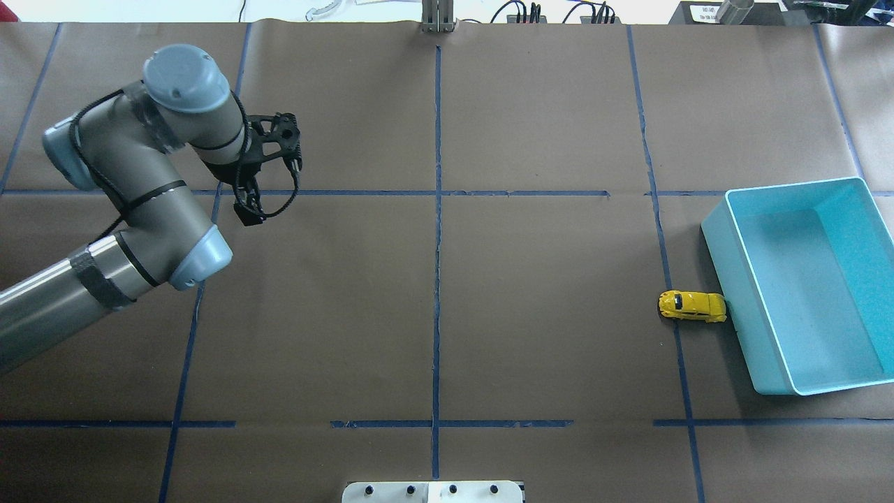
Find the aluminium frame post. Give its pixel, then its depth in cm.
(436, 15), 99.0 cm
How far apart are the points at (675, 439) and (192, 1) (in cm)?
140.0
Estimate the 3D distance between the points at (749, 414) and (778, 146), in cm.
51.6
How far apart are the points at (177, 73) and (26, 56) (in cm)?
77.3
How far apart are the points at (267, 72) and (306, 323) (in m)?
0.524
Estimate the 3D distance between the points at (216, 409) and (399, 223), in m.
0.419
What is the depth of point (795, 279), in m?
0.835
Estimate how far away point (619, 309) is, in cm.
82.4
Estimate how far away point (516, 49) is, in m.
1.022
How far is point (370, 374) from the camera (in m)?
0.785
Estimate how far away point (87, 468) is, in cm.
73.0
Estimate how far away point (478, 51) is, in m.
1.021
